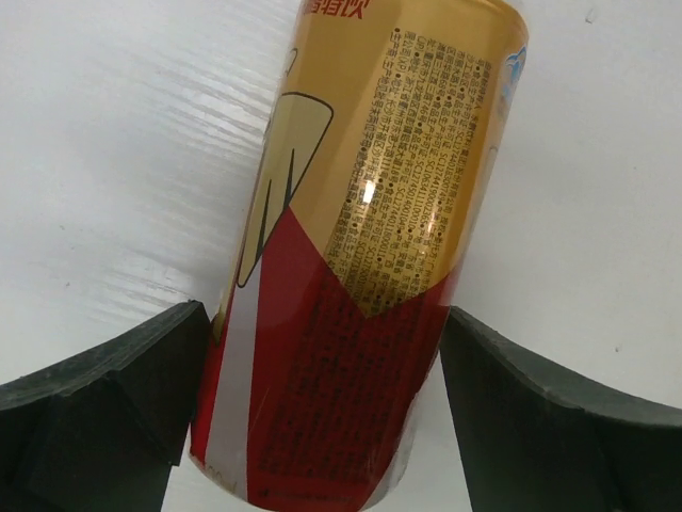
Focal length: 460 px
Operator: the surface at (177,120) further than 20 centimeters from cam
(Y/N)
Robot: N
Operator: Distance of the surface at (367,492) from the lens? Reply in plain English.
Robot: Judging by eye, the surface at (367,492) is 12.1 centimeters from the camera.
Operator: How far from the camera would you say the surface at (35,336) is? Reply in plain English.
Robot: The estimated depth of the surface at (35,336) from the camera is 17.4 centimeters.
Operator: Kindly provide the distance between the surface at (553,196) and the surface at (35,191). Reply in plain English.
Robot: The surface at (553,196) and the surface at (35,191) sit about 19.6 centimeters from each other.
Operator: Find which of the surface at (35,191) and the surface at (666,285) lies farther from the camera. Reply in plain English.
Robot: Between the surface at (35,191) and the surface at (666,285), the greater distance from the camera belongs to the surface at (666,285).
